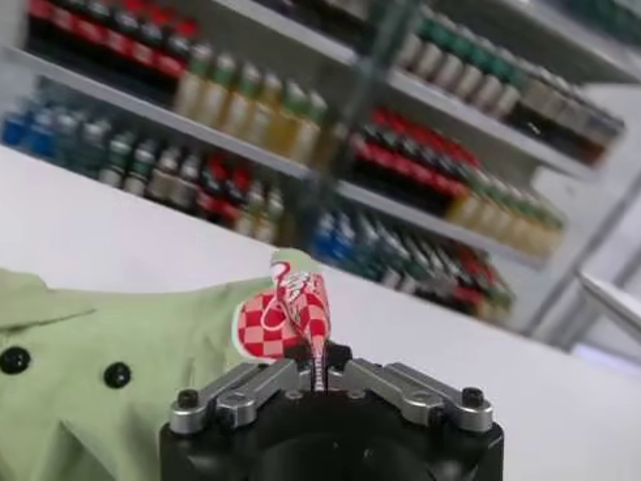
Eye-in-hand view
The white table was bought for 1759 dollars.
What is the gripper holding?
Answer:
Red and white patterned fabric
Seen from the camera, which is farther off, the surface at (107, 439) or the surface at (368, 60)?
Answer:
The surface at (368, 60)
How far away does the surface at (319, 222) sit from the point where this was shot?
Answer:
1312 mm
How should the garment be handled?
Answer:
Lift it gently by the fabric so it doesn't tear or strain the buttons.
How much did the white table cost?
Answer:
1759 dollars
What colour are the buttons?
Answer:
The buttons are black.
closer one? the shirt seen at (69, 381) / the surface at (346, 192)
Answer:
The shirt seen at (69, 381)
What distance is the surface at (239, 68) from the camera at?
Answer:
1235 mm
